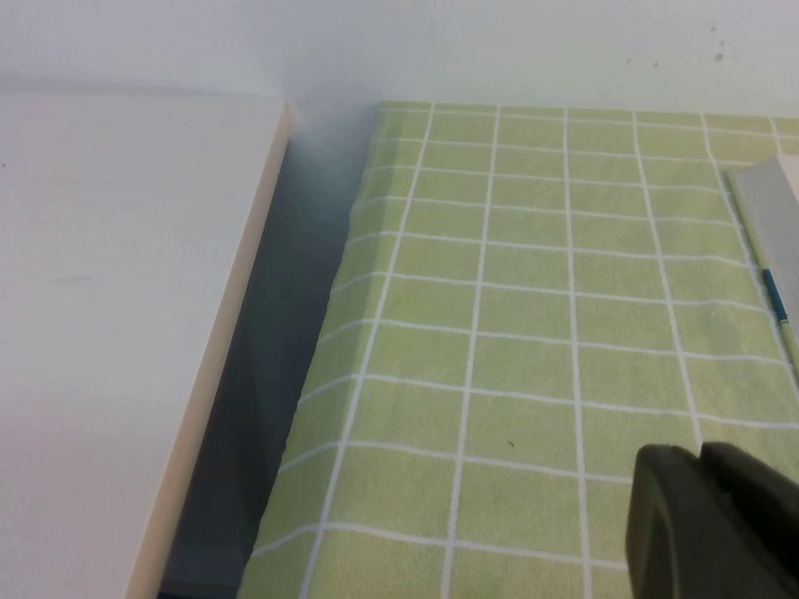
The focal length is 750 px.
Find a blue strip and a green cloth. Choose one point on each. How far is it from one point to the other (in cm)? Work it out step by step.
Blue strip: pixel (769, 283), depth ≈ 37.3 cm
Green cloth: pixel (547, 311), depth ≈ 36.2 cm
Difference in the image plane ≈ 11.1 cm
Depth difference = 37.3 − 36.2 = 1.1 cm
Total distance = √(difference in the image plane² + depth difference²) = √(11.1² + 1.1²) = 11.2 cm
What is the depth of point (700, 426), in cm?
30.9
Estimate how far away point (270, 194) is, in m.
0.466
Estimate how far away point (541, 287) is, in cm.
37.6
